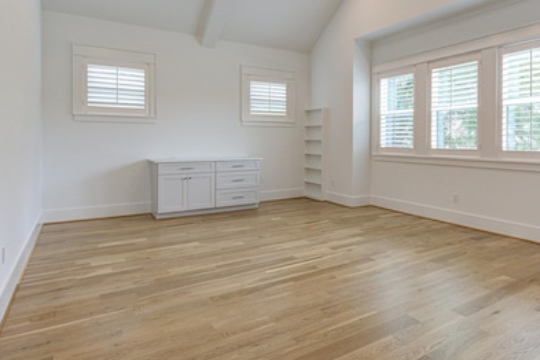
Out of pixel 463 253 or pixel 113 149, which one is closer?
pixel 463 253

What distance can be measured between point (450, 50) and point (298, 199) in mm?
3567

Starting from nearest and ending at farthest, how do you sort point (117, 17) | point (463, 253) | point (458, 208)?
point (463, 253), point (458, 208), point (117, 17)

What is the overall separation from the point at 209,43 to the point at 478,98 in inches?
161

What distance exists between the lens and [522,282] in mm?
2745

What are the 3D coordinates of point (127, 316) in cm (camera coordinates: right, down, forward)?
(-85, 82, 260)

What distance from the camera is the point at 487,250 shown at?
3.53m

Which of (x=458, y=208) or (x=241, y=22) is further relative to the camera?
(x=241, y=22)

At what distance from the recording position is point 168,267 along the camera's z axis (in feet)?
11.4

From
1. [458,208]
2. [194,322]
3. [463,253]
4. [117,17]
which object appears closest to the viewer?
[194,322]

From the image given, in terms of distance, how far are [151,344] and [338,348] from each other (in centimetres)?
100

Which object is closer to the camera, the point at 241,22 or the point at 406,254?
the point at 406,254

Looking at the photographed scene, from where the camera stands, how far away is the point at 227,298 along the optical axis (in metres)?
2.77

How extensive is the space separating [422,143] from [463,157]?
0.68 meters

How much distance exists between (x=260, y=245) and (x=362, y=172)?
8.51 ft

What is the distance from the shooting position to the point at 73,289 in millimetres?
3095

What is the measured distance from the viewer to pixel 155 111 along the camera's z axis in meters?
5.88

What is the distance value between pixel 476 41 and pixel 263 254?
3.47 metres

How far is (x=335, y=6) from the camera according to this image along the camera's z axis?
5892mm

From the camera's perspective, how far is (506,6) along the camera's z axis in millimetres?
3721

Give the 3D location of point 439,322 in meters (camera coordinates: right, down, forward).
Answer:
(1.02, 0.84, 2.25)

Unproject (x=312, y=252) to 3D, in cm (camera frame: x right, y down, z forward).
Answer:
(43, 68, 372)

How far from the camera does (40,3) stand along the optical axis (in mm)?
4989
